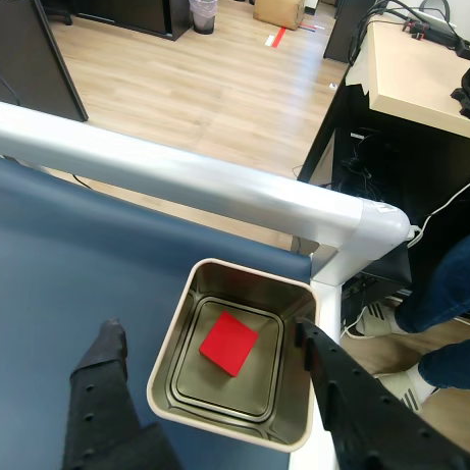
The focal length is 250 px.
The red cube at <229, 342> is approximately 3 cm in width.
